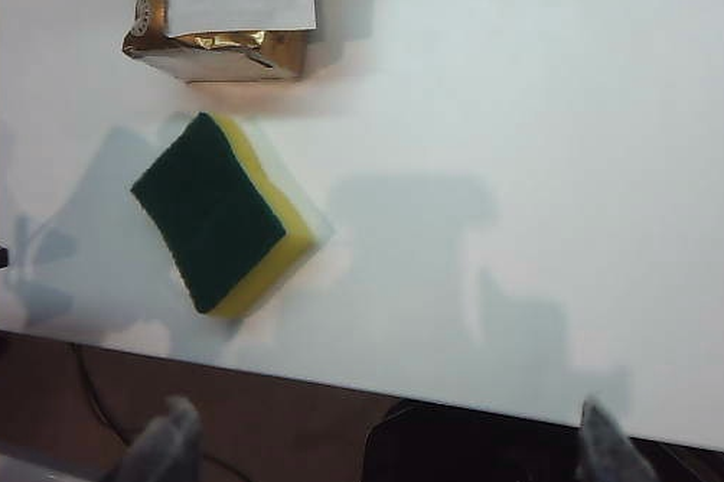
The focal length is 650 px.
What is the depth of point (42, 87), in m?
0.51
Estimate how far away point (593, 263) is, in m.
0.32
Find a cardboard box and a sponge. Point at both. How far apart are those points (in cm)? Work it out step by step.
Cardboard box: pixel (219, 55), depth ≈ 38.1 cm
Sponge: pixel (232, 230), depth ≈ 37.2 cm
Difference across the image ≈ 10.1 cm
Depth difference = 38.1 − 37.2 = 0.9 cm
Distance = √(difference across the image² + depth difference²) = √(10.1² + 0.9²) = 10.1 cm
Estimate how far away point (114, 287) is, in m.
0.44
